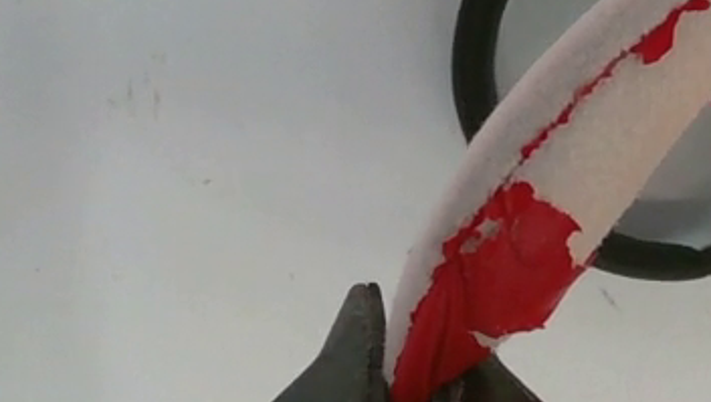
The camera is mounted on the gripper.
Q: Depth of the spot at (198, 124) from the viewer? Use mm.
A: 388 mm
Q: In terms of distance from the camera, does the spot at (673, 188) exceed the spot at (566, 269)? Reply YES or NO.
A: YES
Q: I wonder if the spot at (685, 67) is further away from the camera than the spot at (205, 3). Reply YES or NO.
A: NO
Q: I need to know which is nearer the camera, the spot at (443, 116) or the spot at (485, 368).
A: the spot at (485, 368)
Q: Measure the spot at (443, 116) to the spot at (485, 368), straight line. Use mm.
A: 265 mm
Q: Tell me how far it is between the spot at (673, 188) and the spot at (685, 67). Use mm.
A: 258 mm
